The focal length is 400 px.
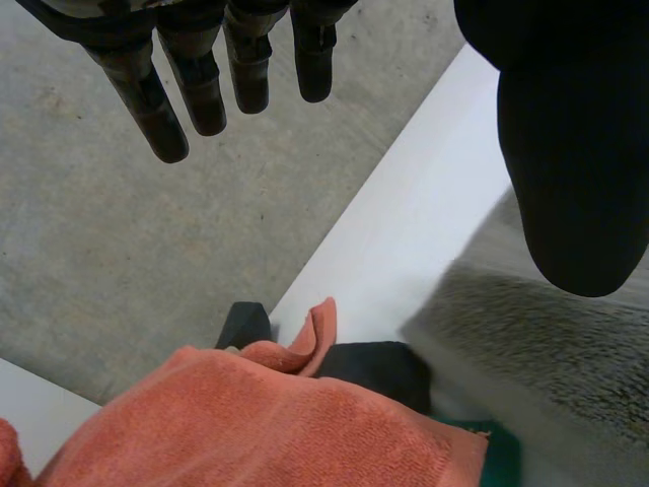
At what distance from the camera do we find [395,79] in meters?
0.643

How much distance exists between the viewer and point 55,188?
527 millimetres

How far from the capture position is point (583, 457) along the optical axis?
165mm

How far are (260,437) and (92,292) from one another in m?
0.441

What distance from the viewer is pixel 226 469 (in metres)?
0.215

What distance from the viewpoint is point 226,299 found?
0.613m

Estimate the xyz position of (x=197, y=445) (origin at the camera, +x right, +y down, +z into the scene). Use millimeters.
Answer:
(-87, 135, 268)

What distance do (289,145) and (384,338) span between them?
1.239ft

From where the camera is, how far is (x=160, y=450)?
27.7 centimetres

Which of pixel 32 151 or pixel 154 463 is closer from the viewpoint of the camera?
pixel 154 463

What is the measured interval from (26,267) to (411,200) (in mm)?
511

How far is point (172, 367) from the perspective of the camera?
36.3cm

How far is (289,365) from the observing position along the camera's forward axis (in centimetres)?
34.7

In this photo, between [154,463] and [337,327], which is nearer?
[154,463]

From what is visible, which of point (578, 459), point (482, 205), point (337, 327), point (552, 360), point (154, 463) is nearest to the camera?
point (578, 459)

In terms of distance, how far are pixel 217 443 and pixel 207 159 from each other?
16.55 inches

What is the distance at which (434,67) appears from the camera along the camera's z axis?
659 mm

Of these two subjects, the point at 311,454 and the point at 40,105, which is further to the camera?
the point at 40,105

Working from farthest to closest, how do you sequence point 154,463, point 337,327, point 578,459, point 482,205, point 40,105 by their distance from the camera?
point 40,105 > point 337,327 > point 482,205 > point 154,463 > point 578,459

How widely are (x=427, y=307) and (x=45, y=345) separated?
53.5 centimetres

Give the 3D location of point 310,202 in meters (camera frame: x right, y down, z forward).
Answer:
(-0.023, -0.070, 0.630)

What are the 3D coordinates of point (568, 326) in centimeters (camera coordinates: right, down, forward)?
(12.7, 4.1, 20.6)

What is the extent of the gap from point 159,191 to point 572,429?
54.5cm
